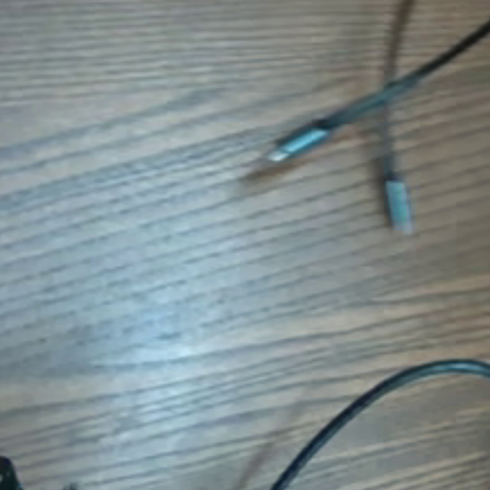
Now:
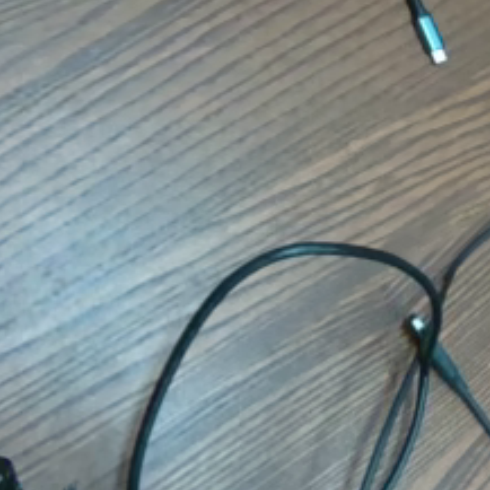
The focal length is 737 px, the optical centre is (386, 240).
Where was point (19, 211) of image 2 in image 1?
[215, 238]
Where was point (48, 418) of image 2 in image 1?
[179, 434]
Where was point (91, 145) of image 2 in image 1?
[292, 200]
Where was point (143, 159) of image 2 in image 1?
[331, 225]
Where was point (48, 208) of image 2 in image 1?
[239, 244]
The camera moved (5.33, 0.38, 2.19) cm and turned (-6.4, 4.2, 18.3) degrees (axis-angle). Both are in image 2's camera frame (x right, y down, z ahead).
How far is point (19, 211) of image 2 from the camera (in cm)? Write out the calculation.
In image 1: (215, 238)
Lens distortion: small
Corrected for the turn = (215, 238) rotated by (6.4, -4.2, -18.3) degrees = (152, 220)
Parallax in x = 152 - 19 = 133 px
Pixels from centre = 152 - 386 = -234 px
Depth = (focal length * move right - pixels from centre * move ahead) / parallax = (737 * 5.33 - (-234) * 2.19) / 133 = (3928.21 - (-512.46)) / 133 = 4440.67 / 133 = 33.4 cm
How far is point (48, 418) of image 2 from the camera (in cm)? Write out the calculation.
In image 1: (179, 434)
Lens distortion: small
Corrected for the turn = (179, 434) rotated by (6.4, -4.2, -18.3) degrees = (186, 415)
Parallax in x = 186 - 48 = 138 px
Pixels from centre = 186 - 386 = -200 px
Depth = (focal length * move right - pixels from centre * move ahead) / parallax = (737 * 5.33 - (-200) * 2.19) / 138 = (3928.21 - (-438)) / 138 = 4366.21 / 138 = 31.6 cm
